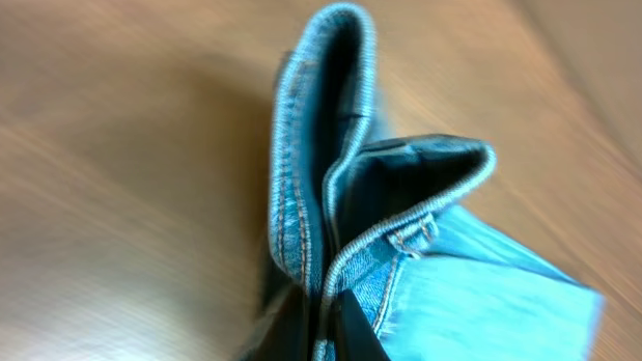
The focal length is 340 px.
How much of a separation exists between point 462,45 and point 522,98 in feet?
0.34

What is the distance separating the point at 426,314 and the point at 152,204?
281mm

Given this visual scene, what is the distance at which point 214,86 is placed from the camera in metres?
0.26

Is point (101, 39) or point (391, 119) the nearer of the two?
point (101, 39)

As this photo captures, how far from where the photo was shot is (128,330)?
0.800 ft

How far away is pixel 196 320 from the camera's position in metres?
0.26

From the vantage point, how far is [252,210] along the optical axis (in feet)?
0.89

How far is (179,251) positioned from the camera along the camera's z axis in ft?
0.83

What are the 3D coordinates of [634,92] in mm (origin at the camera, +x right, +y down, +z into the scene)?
(390, -109, 414)

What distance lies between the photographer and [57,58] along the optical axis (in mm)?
219

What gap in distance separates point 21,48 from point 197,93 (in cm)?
10.6

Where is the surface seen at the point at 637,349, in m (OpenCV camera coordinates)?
(0.480, 0.256, 0.504)

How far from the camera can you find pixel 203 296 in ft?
0.86

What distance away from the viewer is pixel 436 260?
0.34 metres

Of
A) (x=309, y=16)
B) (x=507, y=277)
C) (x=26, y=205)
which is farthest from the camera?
(x=507, y=277)

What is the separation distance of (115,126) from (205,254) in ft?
0.37

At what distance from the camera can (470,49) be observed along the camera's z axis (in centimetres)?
34.6

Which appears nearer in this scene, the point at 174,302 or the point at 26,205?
the point at 26,205

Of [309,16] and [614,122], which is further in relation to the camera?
[614,122]

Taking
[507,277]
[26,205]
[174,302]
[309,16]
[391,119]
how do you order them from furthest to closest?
[507,277], [391,119], [309,16], [174,302], [26,205]

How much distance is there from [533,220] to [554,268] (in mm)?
76

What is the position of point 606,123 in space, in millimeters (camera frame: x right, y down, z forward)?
(368, -73, 429)

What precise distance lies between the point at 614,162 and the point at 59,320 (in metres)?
0.63
